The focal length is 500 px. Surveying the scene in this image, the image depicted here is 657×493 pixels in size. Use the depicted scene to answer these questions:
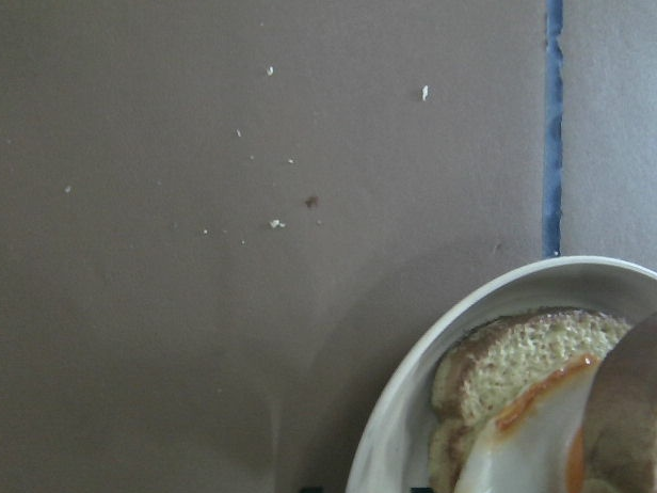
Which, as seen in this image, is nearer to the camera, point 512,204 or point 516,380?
point 516,380

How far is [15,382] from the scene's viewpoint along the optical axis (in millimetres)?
150

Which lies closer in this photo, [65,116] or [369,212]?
[65,116]

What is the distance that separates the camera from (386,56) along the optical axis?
0.652 ft

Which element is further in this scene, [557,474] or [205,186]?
[205,186]

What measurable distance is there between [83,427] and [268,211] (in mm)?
91

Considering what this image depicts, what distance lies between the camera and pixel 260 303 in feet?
0.57

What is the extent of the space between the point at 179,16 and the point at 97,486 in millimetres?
158

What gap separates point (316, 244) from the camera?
0.600ft

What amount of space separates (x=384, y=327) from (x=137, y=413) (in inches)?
3.56

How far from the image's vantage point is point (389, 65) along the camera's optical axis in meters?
0.20

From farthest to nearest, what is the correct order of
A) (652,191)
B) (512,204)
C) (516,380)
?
(652,191) → (512,204) → (516,380)

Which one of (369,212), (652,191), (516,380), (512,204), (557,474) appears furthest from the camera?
(652,191)

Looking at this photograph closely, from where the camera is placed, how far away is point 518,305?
0.18 m

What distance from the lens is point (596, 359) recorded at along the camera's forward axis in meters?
0.17

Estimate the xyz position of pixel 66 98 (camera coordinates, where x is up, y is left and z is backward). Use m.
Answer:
(0.048, 0.084, -0.161)

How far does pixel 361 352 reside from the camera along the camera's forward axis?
184mm

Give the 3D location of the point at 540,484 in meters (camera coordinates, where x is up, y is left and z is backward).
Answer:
(-0.072, -0.064, -0.148)

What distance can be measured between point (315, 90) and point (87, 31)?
0.259 feet

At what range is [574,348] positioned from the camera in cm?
17.9

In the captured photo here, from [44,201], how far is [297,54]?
10.1 centimetres

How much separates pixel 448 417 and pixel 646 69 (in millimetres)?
202

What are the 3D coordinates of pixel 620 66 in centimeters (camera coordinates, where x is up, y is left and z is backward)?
(8.7, -14.1, -23.9)
